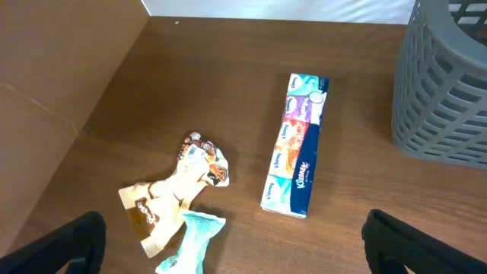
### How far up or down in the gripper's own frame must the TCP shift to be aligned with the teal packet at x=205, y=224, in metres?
down by 0.24

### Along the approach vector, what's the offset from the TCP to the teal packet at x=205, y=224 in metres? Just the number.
0.24

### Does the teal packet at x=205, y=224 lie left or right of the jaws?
left

